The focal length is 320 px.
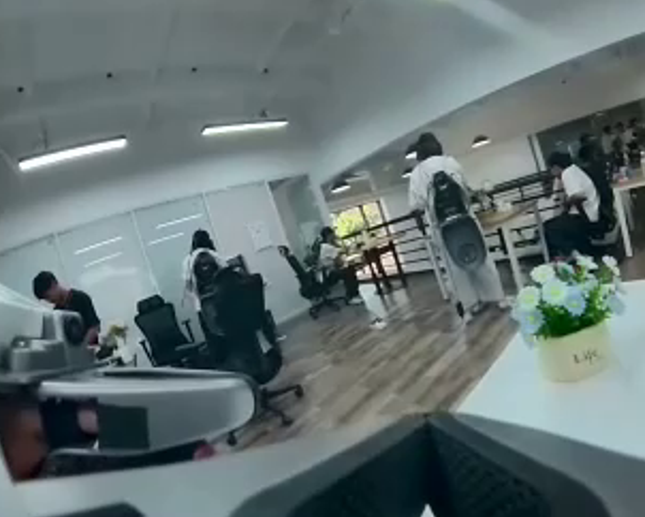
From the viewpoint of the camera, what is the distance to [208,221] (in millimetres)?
5102

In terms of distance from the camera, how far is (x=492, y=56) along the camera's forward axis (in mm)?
3034

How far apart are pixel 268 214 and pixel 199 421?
5543 millimetres

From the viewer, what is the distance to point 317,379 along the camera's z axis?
8.923 ft

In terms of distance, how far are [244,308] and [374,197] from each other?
375.1 cm

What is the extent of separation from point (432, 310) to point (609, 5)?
377.2cm

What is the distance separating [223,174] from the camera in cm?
529.2

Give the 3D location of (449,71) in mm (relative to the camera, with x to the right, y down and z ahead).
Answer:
(1488, -2404, 3518)

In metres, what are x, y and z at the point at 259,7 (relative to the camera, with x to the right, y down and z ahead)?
(-0.884, -2.833, 3.279)

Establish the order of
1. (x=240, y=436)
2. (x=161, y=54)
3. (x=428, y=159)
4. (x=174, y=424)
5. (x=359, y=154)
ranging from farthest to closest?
(x=359, y=154) > (x=161, y=54) > (x=428, y=159) > (x=240, y=436) > (x=174, y=424)

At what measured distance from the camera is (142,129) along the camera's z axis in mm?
4774

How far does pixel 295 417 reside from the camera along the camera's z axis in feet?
7.237

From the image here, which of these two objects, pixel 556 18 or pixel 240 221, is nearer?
pixel 556 18

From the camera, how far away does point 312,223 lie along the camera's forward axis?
5840 mm

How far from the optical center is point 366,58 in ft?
14.641

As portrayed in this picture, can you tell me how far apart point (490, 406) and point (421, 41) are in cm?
460.3

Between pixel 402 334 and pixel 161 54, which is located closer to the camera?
pixel 402 334

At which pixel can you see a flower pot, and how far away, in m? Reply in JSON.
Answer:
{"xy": [569, 319], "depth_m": 0.366}
